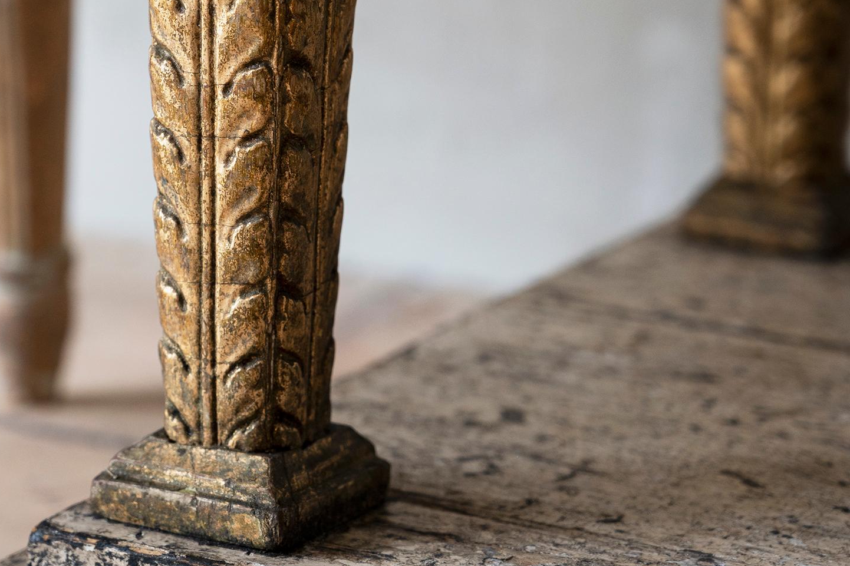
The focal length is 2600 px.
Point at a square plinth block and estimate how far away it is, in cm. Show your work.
Pixel: (244, 490)
Edge pixels: (91, 496), (386, 484)
Span in the image = sqrt((386 - 91)**2 + (496 - 484)**2) = 295 px
Physical span ~ 6.5 cm
Depth = focal length * physical span / span in the image = 2600 * 6.5 / 295 = 57.3 cm
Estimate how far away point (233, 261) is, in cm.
55.7
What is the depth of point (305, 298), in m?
0.566
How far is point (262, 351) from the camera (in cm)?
56.2
